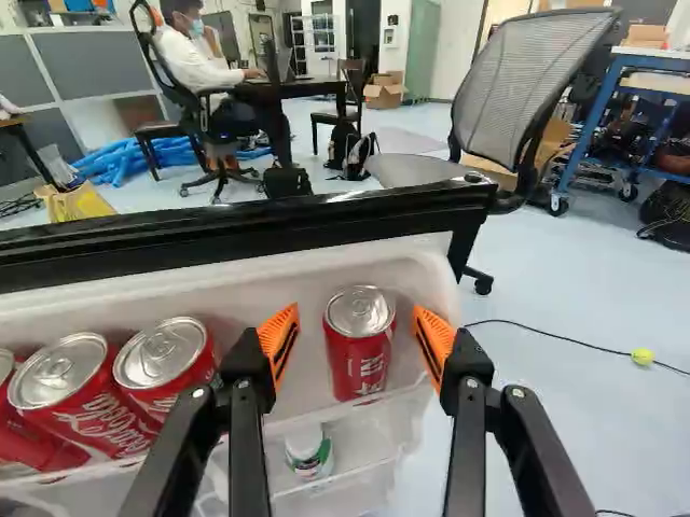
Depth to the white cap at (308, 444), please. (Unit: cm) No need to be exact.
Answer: Roughly 27 cm
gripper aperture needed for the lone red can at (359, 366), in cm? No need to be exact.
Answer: Roughly 5 cm
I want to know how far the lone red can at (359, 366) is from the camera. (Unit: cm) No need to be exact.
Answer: Roughly 20 cm
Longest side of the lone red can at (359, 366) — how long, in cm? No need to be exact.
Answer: Roughly 10 cm
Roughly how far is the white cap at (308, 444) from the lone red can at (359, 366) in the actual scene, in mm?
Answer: Roughly 147 mm
